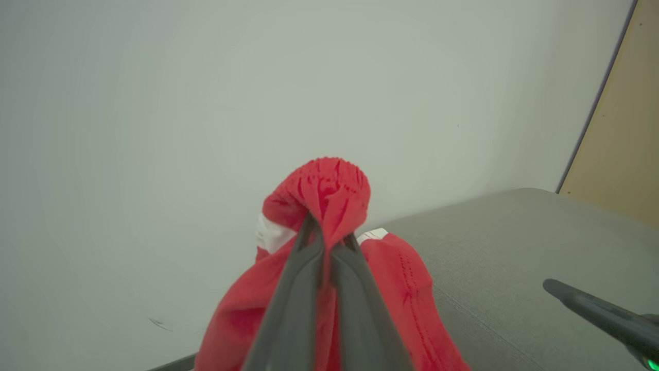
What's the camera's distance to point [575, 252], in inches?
approx. 21.1 inches
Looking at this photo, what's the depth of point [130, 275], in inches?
approx. 16.3 inches
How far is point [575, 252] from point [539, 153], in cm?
approx. 72.4 centimetres
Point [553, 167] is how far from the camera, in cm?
approx. 125.6 centimetres
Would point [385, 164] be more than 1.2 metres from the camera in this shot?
no
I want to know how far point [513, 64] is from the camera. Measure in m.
approx. 0.735 metres
